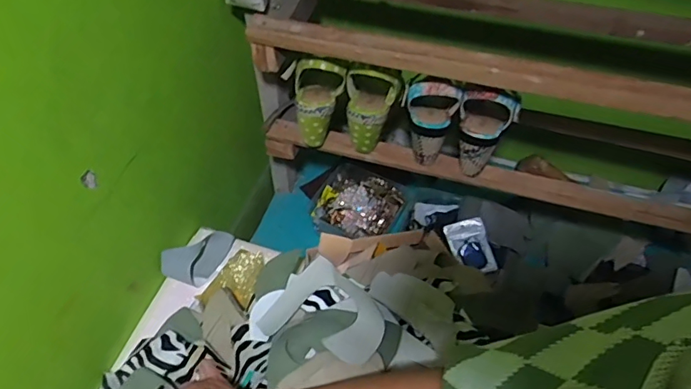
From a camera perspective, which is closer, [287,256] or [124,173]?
[124,173]

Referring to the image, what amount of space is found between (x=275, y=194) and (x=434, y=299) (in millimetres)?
524

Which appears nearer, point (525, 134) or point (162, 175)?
point (162, 175)

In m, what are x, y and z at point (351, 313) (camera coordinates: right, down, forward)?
(0.007, 0.147, 0.611)

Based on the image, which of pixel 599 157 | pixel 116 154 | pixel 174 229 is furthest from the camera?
pixel 599 157

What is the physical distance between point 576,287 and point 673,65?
436 mm

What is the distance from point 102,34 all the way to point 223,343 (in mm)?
426

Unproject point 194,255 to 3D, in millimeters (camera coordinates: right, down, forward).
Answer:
(-234, 94, 758)

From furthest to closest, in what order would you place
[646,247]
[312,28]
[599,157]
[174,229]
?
[599,157] → [646,247] → [174,229] → [312,28]

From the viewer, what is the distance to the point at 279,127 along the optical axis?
0.840m

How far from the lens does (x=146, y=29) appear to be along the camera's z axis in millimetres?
615

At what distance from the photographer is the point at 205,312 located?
2.383ft

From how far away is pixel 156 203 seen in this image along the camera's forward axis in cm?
70.9

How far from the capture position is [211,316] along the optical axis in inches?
28.03

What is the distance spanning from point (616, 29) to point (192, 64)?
625 mm

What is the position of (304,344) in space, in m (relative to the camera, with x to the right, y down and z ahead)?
(-0.050, 0.183, 0.600)

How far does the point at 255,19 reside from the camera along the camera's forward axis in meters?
0.689

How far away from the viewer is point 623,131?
869mm

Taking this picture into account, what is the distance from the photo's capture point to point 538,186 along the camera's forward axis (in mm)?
764

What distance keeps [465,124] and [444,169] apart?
0.317ft

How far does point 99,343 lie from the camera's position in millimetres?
647

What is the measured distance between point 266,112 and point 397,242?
362 mm
